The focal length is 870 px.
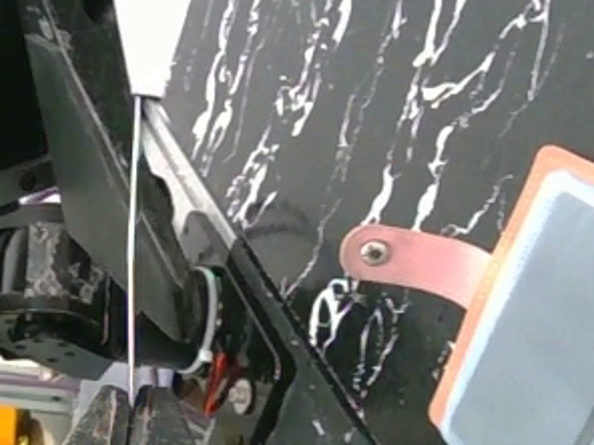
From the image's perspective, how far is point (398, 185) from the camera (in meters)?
0.377

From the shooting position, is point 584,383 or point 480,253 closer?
point 584,383

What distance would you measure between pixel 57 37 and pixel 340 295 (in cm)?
23.0

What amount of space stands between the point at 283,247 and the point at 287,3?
0.154 meters

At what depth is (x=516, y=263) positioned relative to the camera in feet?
0.928

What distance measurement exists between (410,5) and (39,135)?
0.700 ft

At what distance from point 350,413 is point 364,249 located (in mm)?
98

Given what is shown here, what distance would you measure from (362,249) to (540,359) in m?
0.081

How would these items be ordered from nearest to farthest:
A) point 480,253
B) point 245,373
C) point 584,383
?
point 584,383
point 480,253
point 245,373

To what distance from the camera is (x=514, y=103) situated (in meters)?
0.321

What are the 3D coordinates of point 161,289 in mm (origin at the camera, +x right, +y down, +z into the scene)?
(-31, 15, 192)

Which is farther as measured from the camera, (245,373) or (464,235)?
(245,373)

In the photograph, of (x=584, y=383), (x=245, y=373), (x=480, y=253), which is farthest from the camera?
(x=245, y=373)

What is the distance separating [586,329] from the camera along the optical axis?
9.79 inches

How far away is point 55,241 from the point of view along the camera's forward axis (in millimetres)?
445

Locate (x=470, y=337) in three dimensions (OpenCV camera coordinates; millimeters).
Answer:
(57, 40, 303)

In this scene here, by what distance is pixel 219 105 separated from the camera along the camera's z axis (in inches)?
23.49

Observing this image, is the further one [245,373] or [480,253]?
[245,373]

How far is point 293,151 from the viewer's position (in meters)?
0.477

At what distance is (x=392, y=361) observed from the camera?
354mm

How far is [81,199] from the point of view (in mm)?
216

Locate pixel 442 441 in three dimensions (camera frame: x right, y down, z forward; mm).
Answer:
(51, 79, 316)
